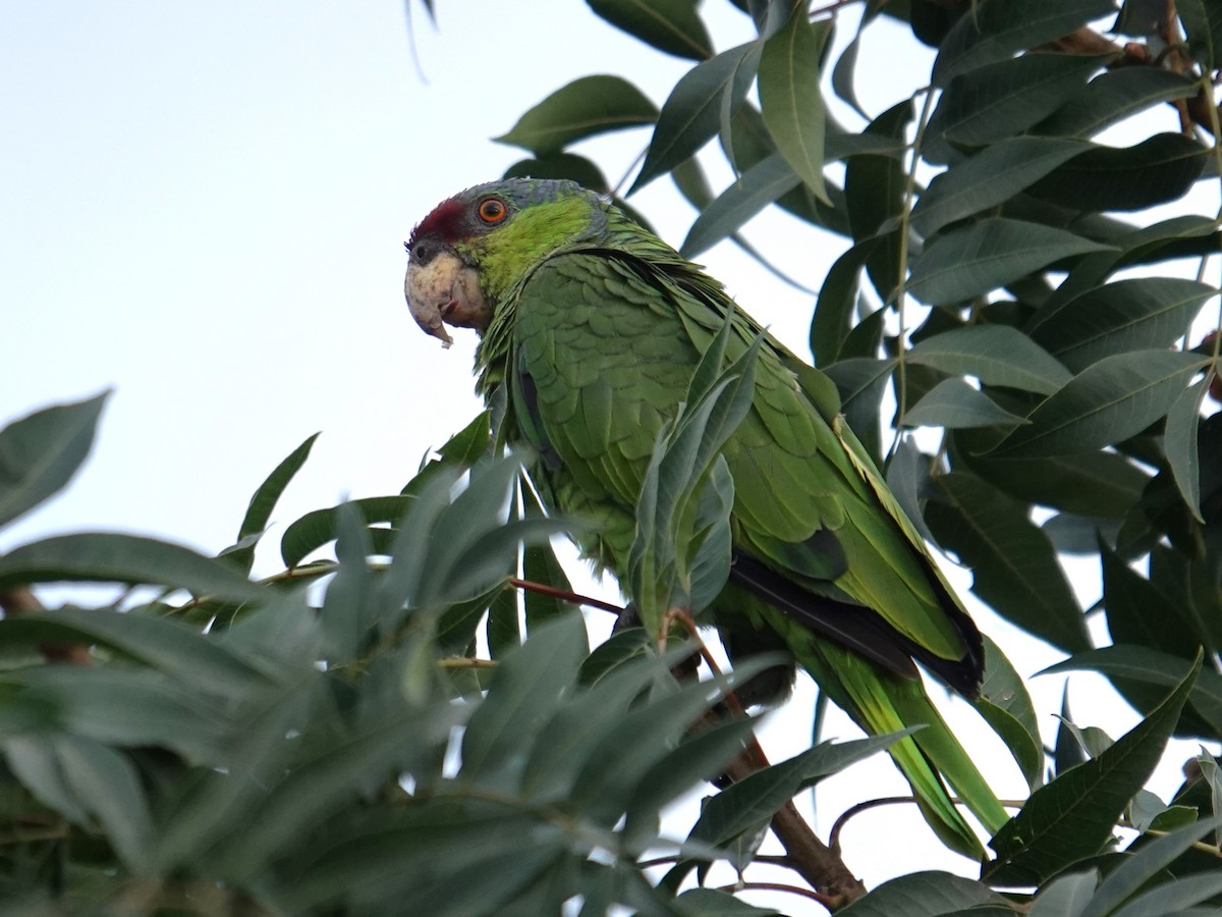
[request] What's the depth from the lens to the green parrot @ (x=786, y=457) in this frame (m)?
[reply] about 0.66 m
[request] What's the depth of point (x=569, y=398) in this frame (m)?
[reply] about 0.70 m
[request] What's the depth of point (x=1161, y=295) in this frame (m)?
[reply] about 0.62 m
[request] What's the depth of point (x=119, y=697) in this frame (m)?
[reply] about 0.36 m
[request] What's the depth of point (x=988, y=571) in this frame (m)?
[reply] about 0.69 m
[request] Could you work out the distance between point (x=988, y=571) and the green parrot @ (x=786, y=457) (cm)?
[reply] about 9 cm
